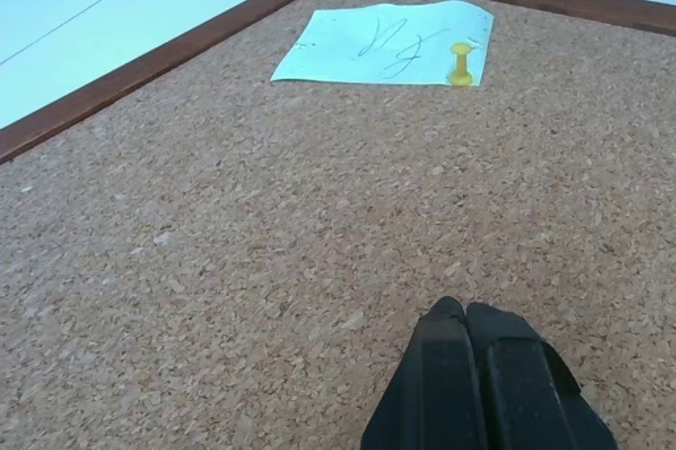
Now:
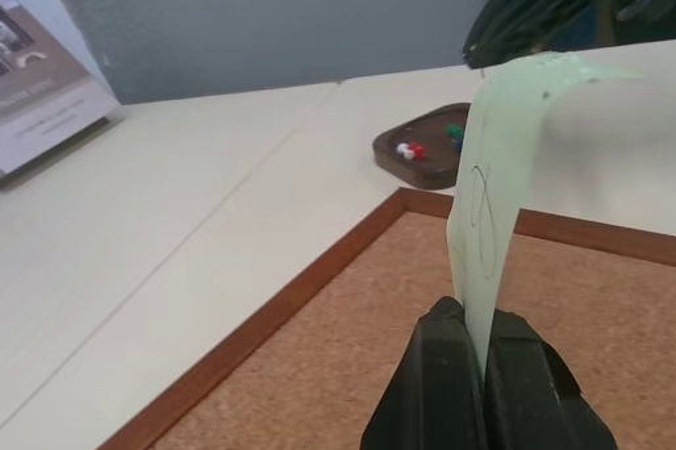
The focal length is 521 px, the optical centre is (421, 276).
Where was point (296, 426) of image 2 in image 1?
[172, 146]
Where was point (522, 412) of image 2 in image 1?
on the gripper
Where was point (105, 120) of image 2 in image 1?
out of view
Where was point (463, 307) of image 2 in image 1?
on the gripper
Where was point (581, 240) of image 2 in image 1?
out of view
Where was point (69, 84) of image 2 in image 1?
out of view
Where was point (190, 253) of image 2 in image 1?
[100, 13]
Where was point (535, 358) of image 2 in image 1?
on the gripper
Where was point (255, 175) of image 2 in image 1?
out of view
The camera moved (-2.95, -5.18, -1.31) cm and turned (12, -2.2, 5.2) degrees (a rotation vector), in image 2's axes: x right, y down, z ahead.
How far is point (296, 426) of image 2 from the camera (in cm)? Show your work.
Match in image 1: (172, 146)
Lens distortion: small
Without the rotation = (172, 146) rotated by (-12, 2.2, -5.2) degrees = (197, 280)
Disparity in y = 280 − 426 = -146 px
Pixels from centre = 280 − 276 = 4 px
Depth = (focal length × move down − pixels from centre × move ahead) / disparity = (521 × (-5.18) − 4 × (-1.31)) / (-146) = (-2698.78 − (-5.24)) / (-146) = -2693.54 / (-146) = 18.4 cm
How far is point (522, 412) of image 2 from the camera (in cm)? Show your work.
Match in image 1: it moves with the camera, so can't triangulate
Estimated depth ≈ 6.4 cm
